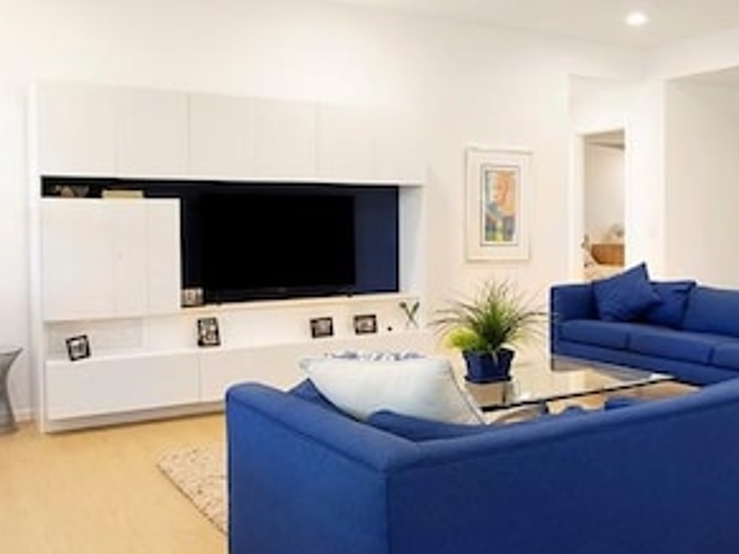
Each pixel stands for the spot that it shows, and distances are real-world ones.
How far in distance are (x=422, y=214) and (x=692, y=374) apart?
2263mm

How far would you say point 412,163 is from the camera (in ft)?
20.6

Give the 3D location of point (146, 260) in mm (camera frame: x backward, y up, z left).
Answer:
(-5335, 108, 1319)

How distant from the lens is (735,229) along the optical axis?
800 centimetres

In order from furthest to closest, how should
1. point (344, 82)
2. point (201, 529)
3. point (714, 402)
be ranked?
point (344, 82) → point (201, 529) → point (714, 402)

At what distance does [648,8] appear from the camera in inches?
248

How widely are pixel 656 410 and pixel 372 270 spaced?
4.41 metres

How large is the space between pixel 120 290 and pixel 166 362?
1.66 ft

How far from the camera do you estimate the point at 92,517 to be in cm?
374

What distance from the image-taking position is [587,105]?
8.83 metres

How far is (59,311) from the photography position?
17.0 ft

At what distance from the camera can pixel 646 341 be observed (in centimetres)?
544

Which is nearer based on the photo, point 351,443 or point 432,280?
point 351,443

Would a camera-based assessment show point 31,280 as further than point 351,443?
Yes

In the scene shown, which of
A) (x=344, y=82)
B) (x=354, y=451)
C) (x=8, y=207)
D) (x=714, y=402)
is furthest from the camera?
(x=344, y=82)

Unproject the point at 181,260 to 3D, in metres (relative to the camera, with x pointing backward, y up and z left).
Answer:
(-5.63, 0.11, 1.17)

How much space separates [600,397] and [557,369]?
0.29m

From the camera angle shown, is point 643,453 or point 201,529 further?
point 201,529

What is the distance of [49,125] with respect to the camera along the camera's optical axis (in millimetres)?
5085

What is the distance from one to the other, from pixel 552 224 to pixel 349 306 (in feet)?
6.83

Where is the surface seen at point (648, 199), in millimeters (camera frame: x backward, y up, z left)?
(-7711, 716, -2586)

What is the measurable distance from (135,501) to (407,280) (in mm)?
3022

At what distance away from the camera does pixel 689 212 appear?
7.66 metres
